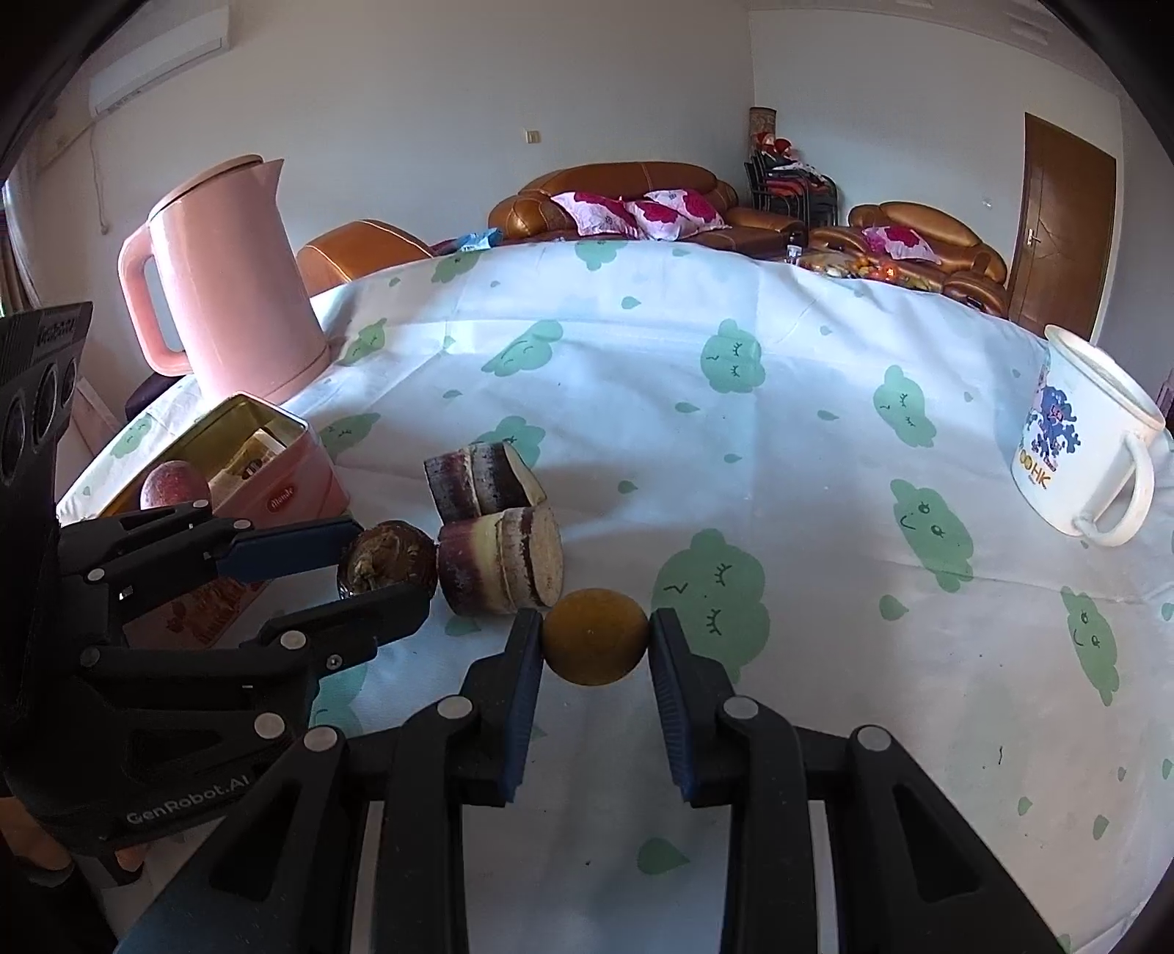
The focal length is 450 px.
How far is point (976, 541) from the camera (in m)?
0.158
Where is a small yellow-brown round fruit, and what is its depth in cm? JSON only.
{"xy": [596, 637], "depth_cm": 10.7}
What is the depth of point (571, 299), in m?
0.319
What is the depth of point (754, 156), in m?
2.902
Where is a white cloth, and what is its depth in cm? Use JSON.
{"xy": [734, 470], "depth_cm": 20.7}
